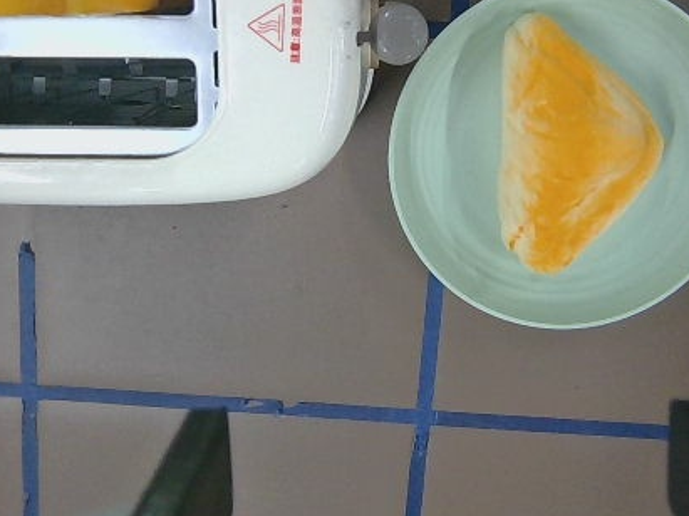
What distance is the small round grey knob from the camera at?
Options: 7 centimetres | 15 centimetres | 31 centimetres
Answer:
31 centimetres
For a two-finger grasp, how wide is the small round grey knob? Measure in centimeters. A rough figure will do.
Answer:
2 centimetres
